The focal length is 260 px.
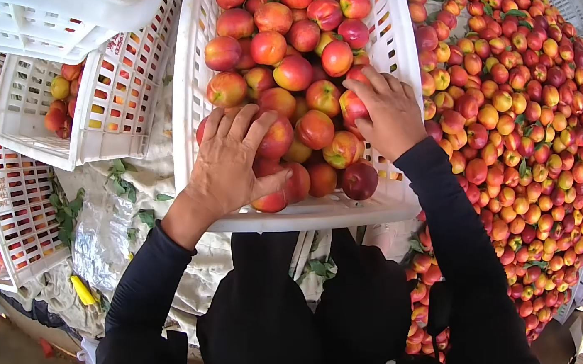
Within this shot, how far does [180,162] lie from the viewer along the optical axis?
0.307 m

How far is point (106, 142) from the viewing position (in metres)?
0.386

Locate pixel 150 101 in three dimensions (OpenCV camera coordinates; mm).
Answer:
(-357, -198, 550)

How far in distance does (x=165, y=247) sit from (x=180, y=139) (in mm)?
137

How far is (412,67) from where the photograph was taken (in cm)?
32.5

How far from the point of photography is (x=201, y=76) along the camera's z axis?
367 mm

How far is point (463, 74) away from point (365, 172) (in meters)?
0.536

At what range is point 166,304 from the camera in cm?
27.8

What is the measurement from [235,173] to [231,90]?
6.79 inches

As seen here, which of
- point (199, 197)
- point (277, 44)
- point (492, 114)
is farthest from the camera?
point (492, 114)

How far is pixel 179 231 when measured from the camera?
0.266 meters

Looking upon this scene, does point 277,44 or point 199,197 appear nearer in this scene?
point 199,197

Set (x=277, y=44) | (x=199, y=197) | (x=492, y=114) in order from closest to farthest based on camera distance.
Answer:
(x=199, y=197)
(x=277, y=44)
(x=492, y=114)

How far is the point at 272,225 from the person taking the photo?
327mm

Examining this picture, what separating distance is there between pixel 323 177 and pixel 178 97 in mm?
267

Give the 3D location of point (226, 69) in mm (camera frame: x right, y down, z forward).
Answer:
(-107, -184, 379)

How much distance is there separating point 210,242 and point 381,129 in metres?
0.508

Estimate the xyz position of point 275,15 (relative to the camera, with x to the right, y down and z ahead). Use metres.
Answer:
(-0.027, -0.282, 0.367)

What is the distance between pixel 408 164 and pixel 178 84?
305mm

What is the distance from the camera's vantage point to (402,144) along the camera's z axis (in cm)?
27.2

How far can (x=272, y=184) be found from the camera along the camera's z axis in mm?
312

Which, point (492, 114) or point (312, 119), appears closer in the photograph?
point (312, 119)

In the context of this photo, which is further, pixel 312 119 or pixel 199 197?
pixel 312 119
